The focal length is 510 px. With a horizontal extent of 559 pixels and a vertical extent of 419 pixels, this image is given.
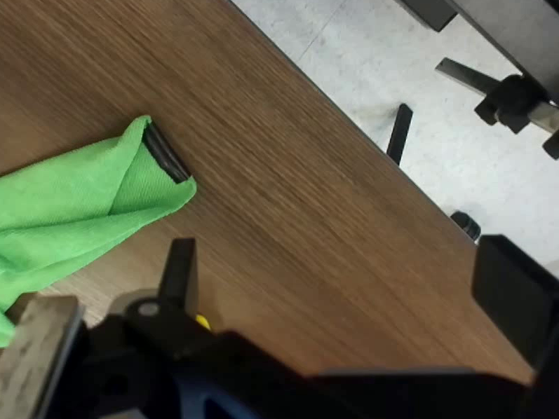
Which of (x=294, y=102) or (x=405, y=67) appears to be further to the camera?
(x=405, y=67)

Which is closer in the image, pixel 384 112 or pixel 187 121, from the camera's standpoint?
pixel 187 121

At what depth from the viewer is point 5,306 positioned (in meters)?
0.405

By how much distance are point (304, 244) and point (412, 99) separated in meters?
0.803

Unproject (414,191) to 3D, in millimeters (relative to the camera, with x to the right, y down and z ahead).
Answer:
(104, -14, 404)

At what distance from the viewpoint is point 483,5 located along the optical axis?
34.5cm

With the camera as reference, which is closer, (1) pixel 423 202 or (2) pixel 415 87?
(1) pixel 423 202

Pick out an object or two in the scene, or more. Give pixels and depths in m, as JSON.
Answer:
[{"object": "black strip", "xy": [166, 154], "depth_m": 0.365}, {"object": "green towel", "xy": [27, 207], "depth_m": 0.371}]

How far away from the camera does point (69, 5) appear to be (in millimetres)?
321

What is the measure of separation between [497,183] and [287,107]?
1.006m

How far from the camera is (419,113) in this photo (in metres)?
1.142

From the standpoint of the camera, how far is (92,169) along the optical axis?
0.358 m

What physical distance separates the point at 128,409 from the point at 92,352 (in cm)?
1.8

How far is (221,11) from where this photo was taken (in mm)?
332

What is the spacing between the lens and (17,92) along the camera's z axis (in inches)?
13.47

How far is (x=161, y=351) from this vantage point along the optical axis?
0.324ft

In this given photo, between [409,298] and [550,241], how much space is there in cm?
103.9

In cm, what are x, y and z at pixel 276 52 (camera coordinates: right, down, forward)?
(-0.2, -10.7, 34.8)
